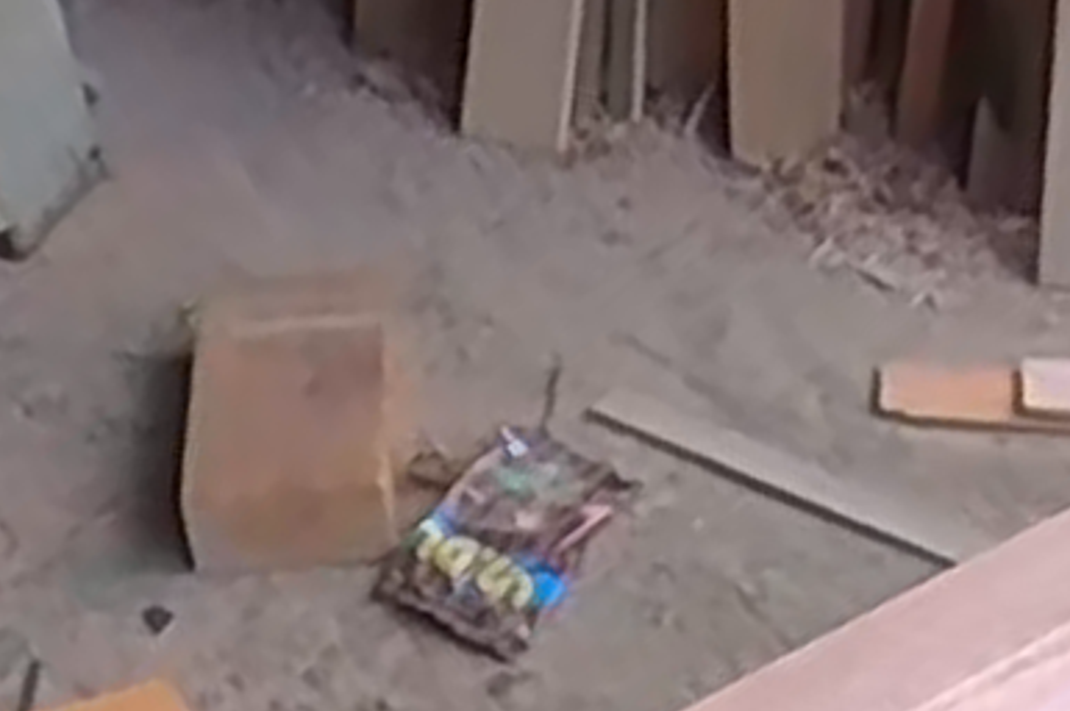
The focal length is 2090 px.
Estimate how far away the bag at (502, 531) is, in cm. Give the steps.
Opposite edges: (570, 445), (441, 636)
Physical size ~ 13.7 cm
Apparent size = sqrt((570 - 441)**2 + (636 - 445)**2) = 230 px
Distance = focal length * physical size / apparent size = 2090 * 13.7 / 230 = 124.5 cm
